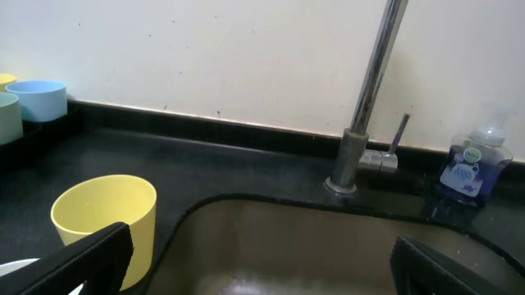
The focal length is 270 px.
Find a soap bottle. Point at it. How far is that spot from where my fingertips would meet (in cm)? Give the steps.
Where the fingertips would meet: at (263, 229), depth ~ 9.8 cm
Soap bottle: at (478, 159), depth ~ 34.3 cm
Forward = object depth - fingertip depth = 34.3 - 9.8 = 24.5 cm
Right of the fingertips ~ 27.9 cm
Down from the fingertips ~ -1.8 cm
Straight-line distance = sqrt(forward**2 + right**2 + down**2) = sqrt(24.5**2 + 27.9**2 + (-1.8)**2) = 37.2 cm
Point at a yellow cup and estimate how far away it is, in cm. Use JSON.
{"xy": [110, 199], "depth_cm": 23.8}
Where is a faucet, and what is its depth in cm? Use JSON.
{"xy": [356, 156], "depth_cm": 33.5}
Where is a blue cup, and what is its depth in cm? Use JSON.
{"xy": [43, 95], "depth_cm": 39.0}
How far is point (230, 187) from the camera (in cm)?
33.5
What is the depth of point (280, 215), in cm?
31.8
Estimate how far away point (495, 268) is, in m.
0.289
